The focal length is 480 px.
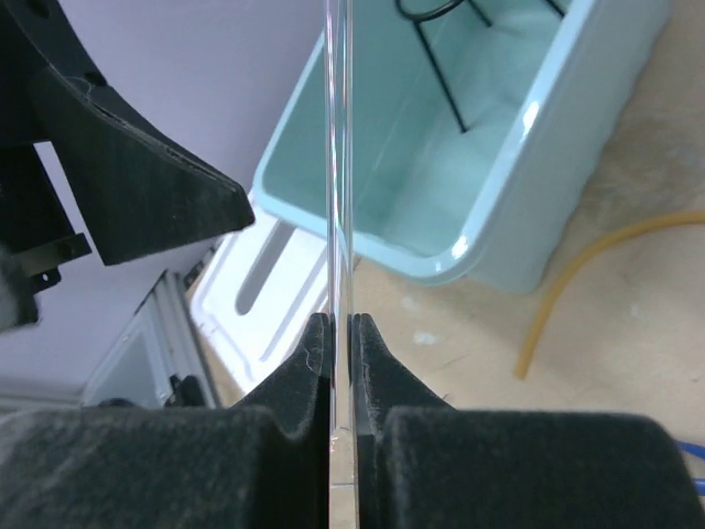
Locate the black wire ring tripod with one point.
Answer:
(438, 73)

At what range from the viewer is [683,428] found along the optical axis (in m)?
0.278

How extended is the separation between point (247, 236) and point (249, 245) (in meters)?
0.014

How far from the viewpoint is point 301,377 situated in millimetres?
91

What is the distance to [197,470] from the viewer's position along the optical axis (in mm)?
32

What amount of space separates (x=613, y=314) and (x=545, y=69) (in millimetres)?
172

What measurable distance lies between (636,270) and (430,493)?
1.126 ft

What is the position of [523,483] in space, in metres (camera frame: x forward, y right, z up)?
(0.031, 0.011, -0.014)

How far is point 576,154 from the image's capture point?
312 millimetres

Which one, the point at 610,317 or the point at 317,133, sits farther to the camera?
the point at 317,133

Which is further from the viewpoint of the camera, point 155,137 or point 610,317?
point 610,317

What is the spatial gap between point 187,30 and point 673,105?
18.74 inches

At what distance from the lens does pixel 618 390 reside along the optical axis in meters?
0.305

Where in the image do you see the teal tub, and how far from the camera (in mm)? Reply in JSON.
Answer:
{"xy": [489, 209], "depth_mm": 237}

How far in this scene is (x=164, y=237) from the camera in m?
0.157

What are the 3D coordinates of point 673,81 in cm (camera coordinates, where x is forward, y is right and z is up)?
(34.0, 22.8, 13.0)

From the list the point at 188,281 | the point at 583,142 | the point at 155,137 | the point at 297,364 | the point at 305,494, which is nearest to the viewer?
the point at 305,494

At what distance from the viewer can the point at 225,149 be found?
63.9 cm

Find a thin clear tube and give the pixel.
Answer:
(339, 165)

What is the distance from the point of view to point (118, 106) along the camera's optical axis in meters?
0.156
